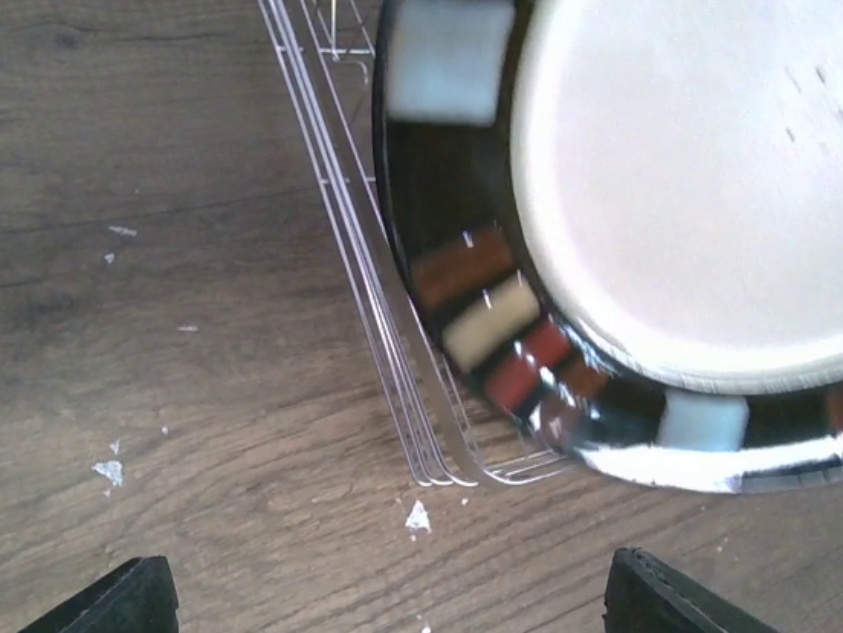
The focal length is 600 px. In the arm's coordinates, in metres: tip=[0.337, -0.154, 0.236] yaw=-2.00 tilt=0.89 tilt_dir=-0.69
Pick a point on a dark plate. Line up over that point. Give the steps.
Dark plate: at (637, 428)
Where the gripper would land: (250, 620)
Error right in the image ≈ 0.093 m
Error up in the image ≈ 0.050 m
Image right, in the arm's axes = (cos(yaw), sin(yaw)) = (cos(-2.00), sin(-2.00)) = (-0.416, -0.909)
Image up, in the arm's axes = (-sin(yaw), cos(yaw)) = (0.909, -0.416)
Move = error right × image right + error up × image up = 0.093 × (-0.416, -0.909) + 0.050 × (0.909, -0.416) = (0.007, -0.105) m
New position = tip + move = (0.337, -0.154) + (0.007, -0.105) = (0.344, -0.259) m
Length of the move = √(0.007² + (-0.105)²) = 0.105 m
Lined up before the move (within 0.02 m)? 0.105 ≥ 0.02, so no
